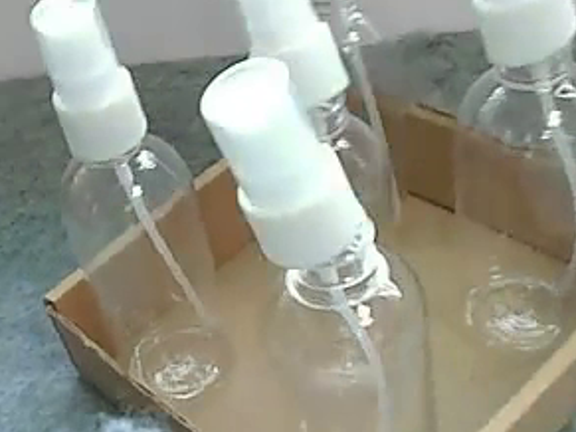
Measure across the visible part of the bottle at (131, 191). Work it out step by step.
True size: about 4.1 cm
Opposite edges: (64, 210), (190, 176)
Size in pixels = sqrt((190 - 64)^2 + (210 - 176)^2) = 131 px
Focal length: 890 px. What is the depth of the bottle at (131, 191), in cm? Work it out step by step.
Distance = focal length * true size / size in pixels = 890 * 4.1 / 131 = 27.9 cm
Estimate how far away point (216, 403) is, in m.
0.32
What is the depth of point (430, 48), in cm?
42.8
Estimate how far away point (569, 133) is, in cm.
24.4
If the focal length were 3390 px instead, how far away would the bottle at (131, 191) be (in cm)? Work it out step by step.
Distance = focal length * true size / size in pixels = 3390 * 4.1 / 131 = 106.1 cm
